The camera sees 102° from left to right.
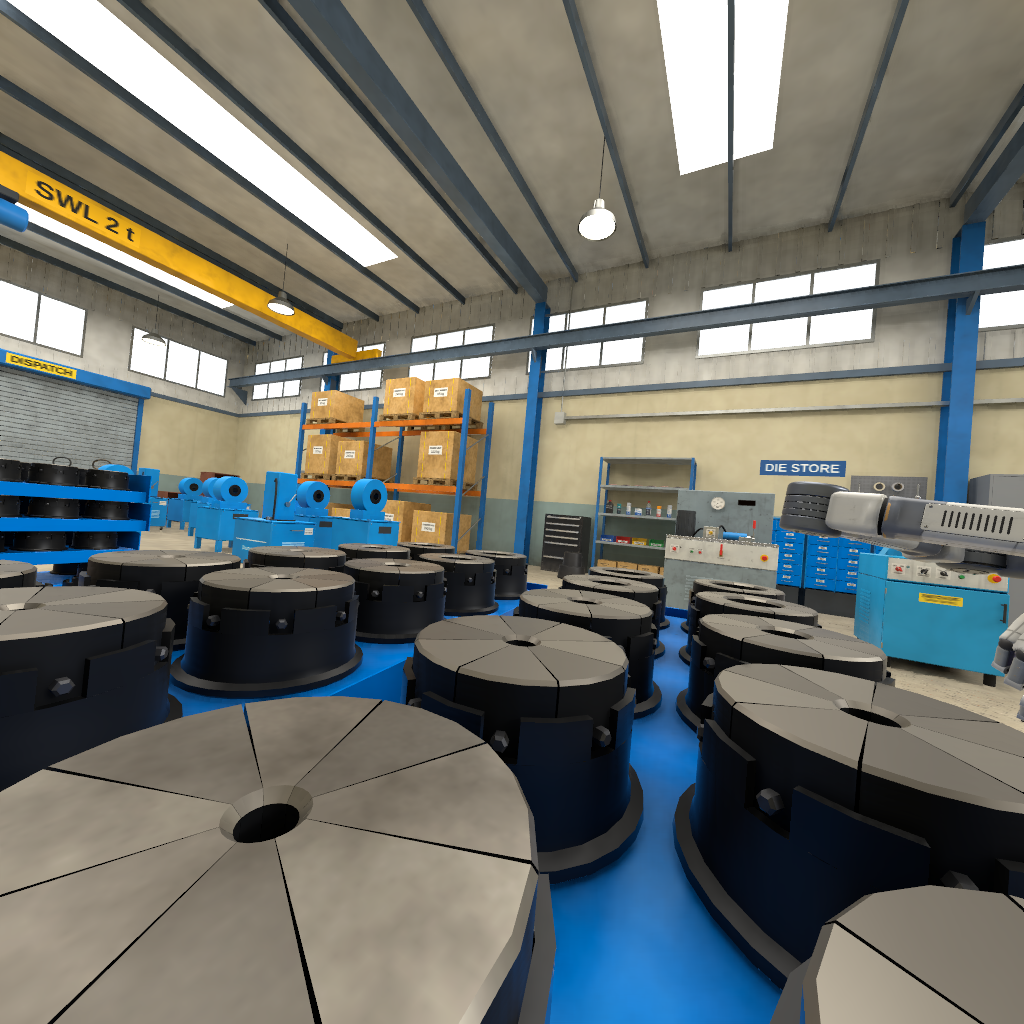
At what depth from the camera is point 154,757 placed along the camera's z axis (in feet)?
0.27

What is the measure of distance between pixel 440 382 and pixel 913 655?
700.3 cm

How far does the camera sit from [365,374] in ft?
32.90

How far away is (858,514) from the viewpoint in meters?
0.69

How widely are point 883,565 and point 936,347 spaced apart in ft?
13.94

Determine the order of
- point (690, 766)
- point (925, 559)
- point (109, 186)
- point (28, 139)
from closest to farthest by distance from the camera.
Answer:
point (690, 766), point (925, 559), point (28, 139), point (109, 186)

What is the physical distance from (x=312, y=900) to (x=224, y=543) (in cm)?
828.6

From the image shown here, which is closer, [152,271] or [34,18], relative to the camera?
[34,18]

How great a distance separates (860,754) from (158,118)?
8.25 m

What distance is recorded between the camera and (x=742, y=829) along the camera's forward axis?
12.4 cm

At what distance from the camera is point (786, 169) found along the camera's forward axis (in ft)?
16.67

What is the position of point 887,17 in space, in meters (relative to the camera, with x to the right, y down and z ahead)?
(3.227, -4.250, 3.552)

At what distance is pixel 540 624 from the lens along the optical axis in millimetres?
218

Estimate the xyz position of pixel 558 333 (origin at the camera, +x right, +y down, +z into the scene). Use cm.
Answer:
(81.6, -313.3, 725.4)

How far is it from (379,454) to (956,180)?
370.02 inches

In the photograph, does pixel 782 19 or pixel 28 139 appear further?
pixel 28 139

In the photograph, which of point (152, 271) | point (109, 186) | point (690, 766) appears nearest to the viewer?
point (690, 766)

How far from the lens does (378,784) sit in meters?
0.08

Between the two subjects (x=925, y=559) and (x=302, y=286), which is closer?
(x=925, y=559)

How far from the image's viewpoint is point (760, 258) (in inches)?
244.38

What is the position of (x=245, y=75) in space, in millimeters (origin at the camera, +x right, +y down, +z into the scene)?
(-2917, -4779, 4525)

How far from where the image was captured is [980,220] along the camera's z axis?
4914 millimetres

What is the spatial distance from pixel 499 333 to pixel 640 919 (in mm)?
8995
